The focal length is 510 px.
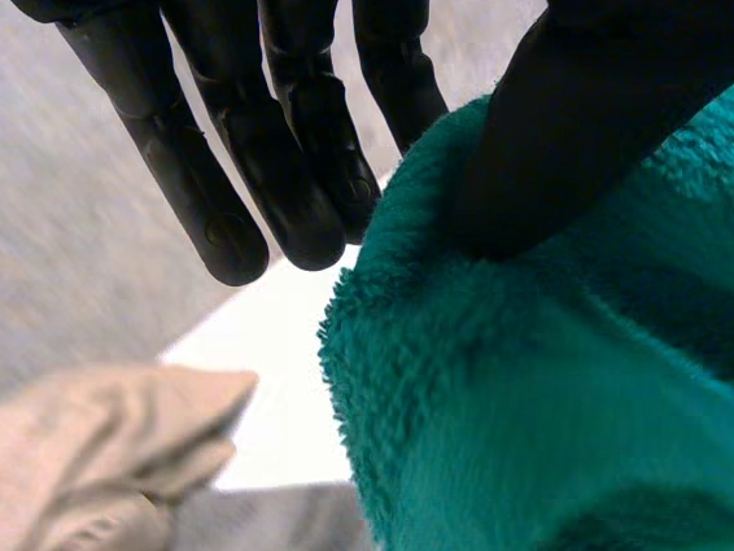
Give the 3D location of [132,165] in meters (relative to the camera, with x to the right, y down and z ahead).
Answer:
(-0.294, -0.139, 0.639)

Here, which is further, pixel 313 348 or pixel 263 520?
pixel 313 348

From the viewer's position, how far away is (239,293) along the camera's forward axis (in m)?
0.727

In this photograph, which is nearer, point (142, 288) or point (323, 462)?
point (323, 462)

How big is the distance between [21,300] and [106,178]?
0.577ft

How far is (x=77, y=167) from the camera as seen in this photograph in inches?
24.02

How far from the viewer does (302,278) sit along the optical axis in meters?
0.641

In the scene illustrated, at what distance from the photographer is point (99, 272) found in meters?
0.639

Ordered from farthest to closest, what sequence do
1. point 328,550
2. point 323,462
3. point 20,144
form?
point 20,144 > point 323,462 > point 328,550

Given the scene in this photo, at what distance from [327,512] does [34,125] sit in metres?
0.554

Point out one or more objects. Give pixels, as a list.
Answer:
- green towel [566,414]

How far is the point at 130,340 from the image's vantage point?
66.9 centimetres

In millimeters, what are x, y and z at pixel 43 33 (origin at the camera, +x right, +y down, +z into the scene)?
(-366, -275, 574)

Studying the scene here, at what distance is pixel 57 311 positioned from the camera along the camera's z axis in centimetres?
62.4

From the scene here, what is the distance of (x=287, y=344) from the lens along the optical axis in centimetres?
51.1

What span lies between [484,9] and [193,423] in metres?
0.813

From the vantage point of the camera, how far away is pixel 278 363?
1.601 ft

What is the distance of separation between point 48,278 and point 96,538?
1.441ft
